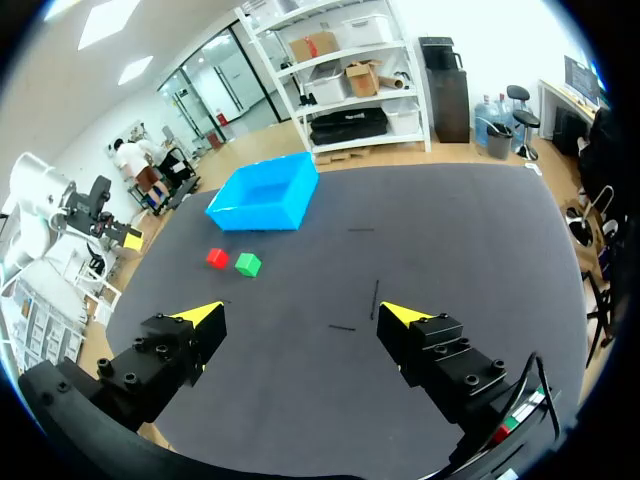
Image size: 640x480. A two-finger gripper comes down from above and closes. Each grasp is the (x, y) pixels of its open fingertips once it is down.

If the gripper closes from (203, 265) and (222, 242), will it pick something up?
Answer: No

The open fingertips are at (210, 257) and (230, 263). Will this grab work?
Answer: Yes

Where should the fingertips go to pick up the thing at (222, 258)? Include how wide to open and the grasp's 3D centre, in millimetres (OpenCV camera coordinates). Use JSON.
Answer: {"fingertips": [[209, 272], [229, 248]], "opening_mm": 70, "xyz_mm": [-190, 59, 423]}

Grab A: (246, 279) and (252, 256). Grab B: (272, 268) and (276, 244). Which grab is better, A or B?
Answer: A

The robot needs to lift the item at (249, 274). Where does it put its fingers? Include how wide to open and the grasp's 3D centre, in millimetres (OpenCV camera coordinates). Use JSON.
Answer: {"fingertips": [[240, 276], [262, 258]], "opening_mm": 54, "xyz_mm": [-105, 63, 373]}

